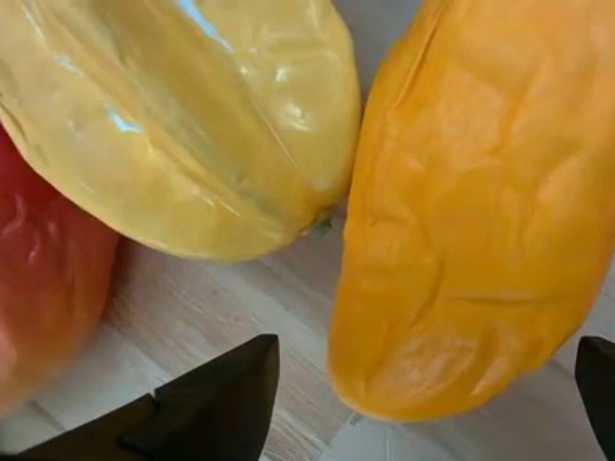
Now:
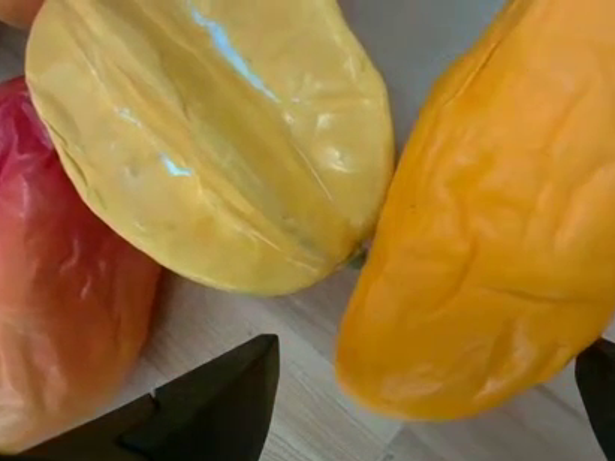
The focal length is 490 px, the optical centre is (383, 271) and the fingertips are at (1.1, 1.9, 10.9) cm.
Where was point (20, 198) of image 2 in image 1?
out of view
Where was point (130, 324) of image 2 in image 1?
[86, 288]
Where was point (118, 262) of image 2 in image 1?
[69, 224]
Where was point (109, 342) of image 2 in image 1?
[64, 307]
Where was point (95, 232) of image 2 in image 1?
[40, 192]
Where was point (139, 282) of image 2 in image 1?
[94, 245]
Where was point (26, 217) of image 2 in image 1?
out of view
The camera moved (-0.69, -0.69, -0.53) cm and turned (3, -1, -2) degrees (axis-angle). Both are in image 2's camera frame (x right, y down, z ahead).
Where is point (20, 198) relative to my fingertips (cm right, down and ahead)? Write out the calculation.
In image 1: out of view, so can't triangulate
Depth by eye ≈ 11.9 cm
Right of the camera = (x − centre x) × depth ÷ focal length = (20 − 383) × 11.9 ÷ 490 = -8.8 cm
Down from the camera = (y − centre y) × depth ÷ focal length = (198 − 271) × 11.9 ÷ 490 = -1.8 cm
From the fingertips = (right, down, depth) − fingertips = (-8.8, -1.8, 11.9) − (1.1, 1.9, 10.9) = (-9.9, -3.7, 1.0) cm
Would the fingertips close on that exact spot? no
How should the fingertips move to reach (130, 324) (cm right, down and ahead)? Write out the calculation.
In image 1: (86, 288)
Lens distortion: small
With the camera's turn undone = (86, 288) rotated by (-3, 1, 2) degrees = (96, 303)
Shift in x = 96 − 130 = -34 px
Pixels from centre = 96 − 383 = -287 px
Depth = (focal length × move right − pixels from centre × move ahead) ÷ shift = (490 × (-0.69) − (-287) × (-0.53)) ÷ (-34) = (-338.1 − 152.11) ÷ (-34) = -490.21 ÷ (-34) = 14.4 cm
Right of the camera = (x − centre x) × depth ÷ focal length = (130 − 383) × 14.4 ÷ 490 = -7.4 cm
Down from the camera = (y − centre y) × depth ÷ focal length = (324 − 271) × 14.4 ÷ 490 = 1.6 cm
From the fingertips = (right, down, depth) − fingertips = (-7.4, 1.6, 14.4) − (1.1, 1.9, 10.9) = (-8.5, -0.3, 3.5) cm
Would the fingertips close on that exact spot? no
